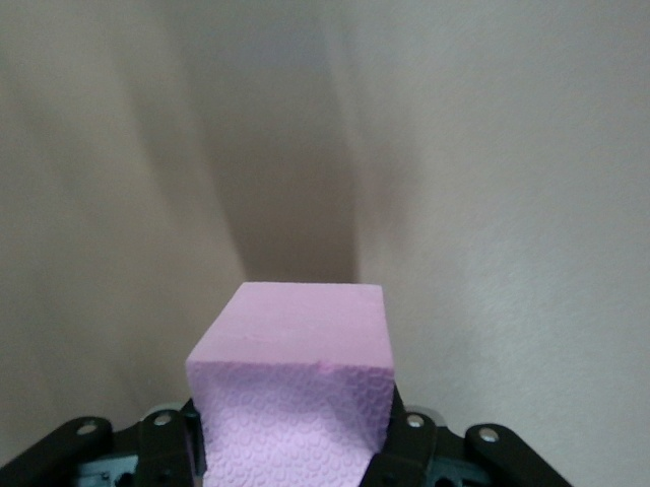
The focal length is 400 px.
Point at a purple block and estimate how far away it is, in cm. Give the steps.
Location: (289, 372)
Opposite edges: (190, 385), (392, 385)
Apparent size = 392 - 190 = 202 px
Physical size: about 5.9 cm
Distance from the camera = focal length * physical size / apparent size = 400 * 5.9 / 202 = 11.7 cm
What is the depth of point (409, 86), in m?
0.187
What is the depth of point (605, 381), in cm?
21.1
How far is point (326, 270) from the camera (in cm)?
22.2
